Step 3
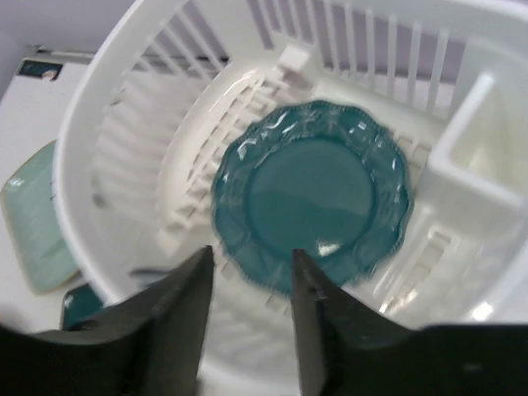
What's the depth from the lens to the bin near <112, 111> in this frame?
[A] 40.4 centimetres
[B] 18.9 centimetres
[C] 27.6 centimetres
A
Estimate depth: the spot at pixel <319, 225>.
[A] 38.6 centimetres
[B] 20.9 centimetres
A
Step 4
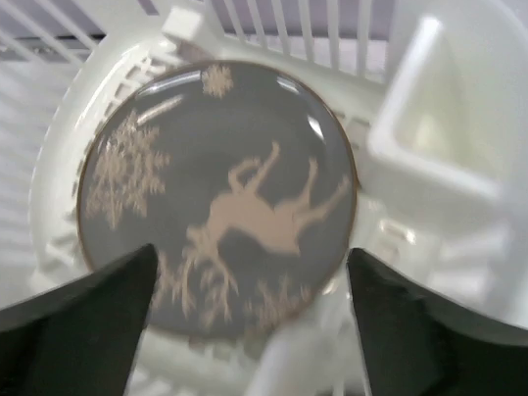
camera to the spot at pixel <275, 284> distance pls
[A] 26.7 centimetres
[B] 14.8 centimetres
A
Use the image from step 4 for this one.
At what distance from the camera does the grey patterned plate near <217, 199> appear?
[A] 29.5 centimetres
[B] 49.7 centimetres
A
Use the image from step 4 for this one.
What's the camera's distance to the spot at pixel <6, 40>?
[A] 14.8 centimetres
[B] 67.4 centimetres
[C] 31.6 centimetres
C
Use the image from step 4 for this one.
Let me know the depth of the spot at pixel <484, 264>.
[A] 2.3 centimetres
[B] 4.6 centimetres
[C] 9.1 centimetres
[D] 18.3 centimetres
D
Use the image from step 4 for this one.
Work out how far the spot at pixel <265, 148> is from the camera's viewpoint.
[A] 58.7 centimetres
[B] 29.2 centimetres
B
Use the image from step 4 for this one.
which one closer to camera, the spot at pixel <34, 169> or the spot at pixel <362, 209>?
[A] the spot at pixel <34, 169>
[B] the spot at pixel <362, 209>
B
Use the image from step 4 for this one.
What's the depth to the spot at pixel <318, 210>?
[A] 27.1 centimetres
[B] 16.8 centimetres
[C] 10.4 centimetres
A
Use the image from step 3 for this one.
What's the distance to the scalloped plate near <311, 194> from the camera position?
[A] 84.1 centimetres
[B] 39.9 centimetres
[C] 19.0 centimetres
B
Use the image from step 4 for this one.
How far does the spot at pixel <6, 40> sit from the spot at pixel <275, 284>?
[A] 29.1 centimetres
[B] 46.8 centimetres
A
